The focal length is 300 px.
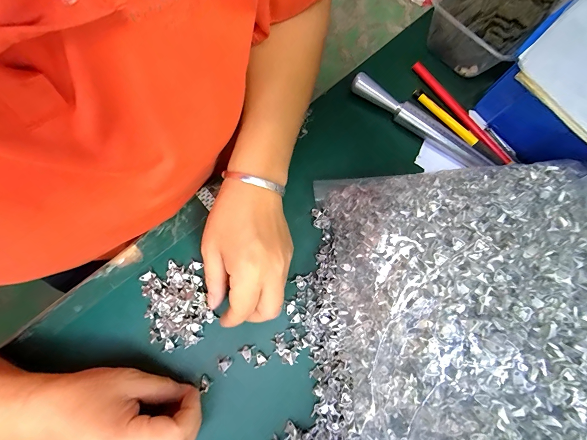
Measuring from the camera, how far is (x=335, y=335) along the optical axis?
0.273 meters

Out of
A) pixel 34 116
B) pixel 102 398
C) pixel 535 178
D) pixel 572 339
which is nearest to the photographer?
pixel 34 116

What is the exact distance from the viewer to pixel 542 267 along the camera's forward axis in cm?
21.1

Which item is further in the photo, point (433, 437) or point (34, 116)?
point (433, 437)

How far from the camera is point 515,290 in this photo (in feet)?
0.692

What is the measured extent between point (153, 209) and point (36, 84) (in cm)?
12.1

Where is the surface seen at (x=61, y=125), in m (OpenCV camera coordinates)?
(-0.121, -0.050, 0.157)

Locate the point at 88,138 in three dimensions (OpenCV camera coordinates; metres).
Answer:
(-0.116, -0.046, 0.171)

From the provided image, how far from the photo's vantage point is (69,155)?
16.9 centimetres

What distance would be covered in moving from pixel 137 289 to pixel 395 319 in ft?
0.763

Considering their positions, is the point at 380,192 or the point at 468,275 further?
the point at 380,192

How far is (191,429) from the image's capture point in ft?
0.730

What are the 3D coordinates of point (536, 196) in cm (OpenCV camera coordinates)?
(20.2, -1.9, 25.0)

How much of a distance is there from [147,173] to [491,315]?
257mm

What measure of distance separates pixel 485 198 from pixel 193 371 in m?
0.295

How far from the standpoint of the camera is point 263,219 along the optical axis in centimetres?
23.9

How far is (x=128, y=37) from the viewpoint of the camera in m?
0.148

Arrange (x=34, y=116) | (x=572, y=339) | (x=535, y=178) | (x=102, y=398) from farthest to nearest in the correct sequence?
(x=535, y=178) > (x=102, y=398) > (x=572, y=339) > (x=34, y=116)

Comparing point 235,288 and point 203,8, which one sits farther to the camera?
point 235,288

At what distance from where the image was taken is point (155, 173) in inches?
8.56

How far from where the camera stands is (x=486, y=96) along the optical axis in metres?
0.338

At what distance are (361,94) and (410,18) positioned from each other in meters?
1.431

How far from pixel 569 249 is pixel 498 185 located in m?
0.068
